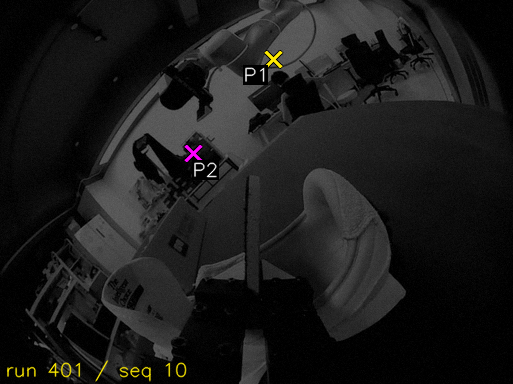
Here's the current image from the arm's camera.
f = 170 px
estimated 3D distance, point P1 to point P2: 2.37m
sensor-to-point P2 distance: 2.49m
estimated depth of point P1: 2.57m
